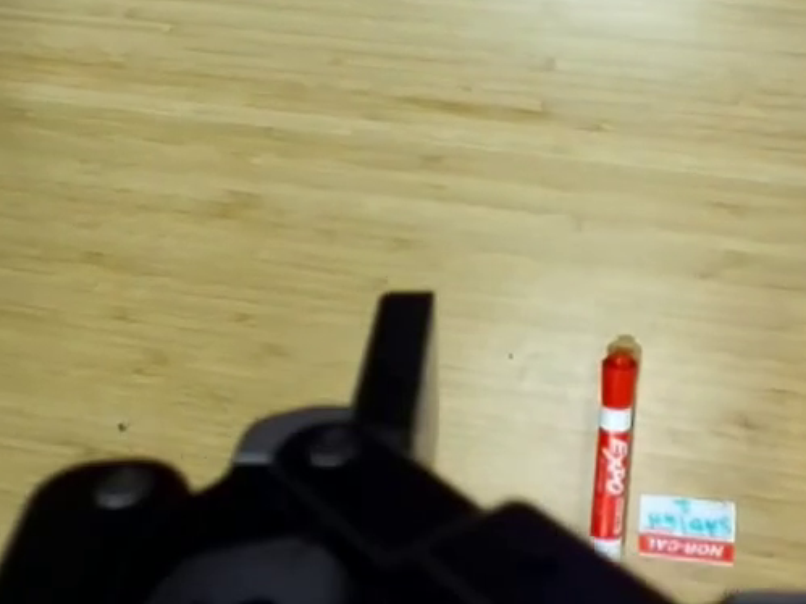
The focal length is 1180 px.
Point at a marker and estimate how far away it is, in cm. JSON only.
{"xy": [614, 462], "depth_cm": 61.4}
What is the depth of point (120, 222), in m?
0.660
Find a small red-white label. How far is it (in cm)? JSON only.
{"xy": [687, 530], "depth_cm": 63.8}
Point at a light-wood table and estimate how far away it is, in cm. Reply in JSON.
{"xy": [640, 139], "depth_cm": 58.0}
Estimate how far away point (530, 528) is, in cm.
9.6
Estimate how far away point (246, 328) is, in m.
0.661
